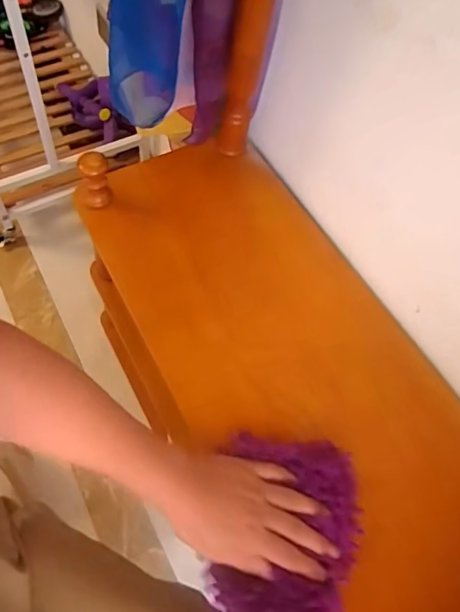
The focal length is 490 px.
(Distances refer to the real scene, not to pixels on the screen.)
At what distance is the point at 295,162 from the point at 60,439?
1.676 feet

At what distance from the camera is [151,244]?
2.129 ft

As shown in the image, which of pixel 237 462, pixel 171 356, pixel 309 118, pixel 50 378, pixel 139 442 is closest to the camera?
pixel 50 378

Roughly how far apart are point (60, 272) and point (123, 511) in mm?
575

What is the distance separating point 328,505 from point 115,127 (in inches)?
39.48

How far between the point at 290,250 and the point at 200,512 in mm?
356

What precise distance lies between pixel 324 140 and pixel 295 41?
0.437 feet

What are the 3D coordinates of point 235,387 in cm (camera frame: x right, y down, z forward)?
(0.4, 9.4, 58.2)

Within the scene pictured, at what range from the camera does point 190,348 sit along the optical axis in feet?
1.98

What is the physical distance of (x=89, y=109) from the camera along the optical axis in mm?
1181

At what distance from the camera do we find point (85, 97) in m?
1.18

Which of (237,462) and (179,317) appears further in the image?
(179,317)

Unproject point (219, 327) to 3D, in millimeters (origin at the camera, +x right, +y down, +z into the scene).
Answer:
(-16, 25, 623)

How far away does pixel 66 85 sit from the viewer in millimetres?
1197

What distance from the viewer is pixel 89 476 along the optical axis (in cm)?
96.4

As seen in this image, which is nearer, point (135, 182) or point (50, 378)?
point (50, 378)

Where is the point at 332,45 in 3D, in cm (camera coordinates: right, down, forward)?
(11.9, -30.8, 56.8)

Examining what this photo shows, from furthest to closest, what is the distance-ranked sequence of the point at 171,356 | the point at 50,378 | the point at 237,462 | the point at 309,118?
the point at 309,118, the point at 171,356, the point at 237,462, the point at 50,378

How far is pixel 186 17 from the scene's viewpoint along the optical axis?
0.52m

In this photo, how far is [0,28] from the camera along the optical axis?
1222mm

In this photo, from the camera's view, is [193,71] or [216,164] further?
[216,164]

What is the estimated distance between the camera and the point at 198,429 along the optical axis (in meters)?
0.56

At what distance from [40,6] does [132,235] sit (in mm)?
1041
